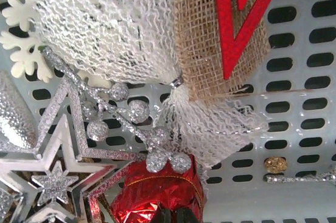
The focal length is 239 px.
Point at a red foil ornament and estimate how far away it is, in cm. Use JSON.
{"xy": [151, 195], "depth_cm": 9.9}
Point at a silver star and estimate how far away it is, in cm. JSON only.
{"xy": [54, 174], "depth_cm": 10.4}
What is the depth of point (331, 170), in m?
0.12
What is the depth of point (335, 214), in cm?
12.5
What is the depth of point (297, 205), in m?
0.13
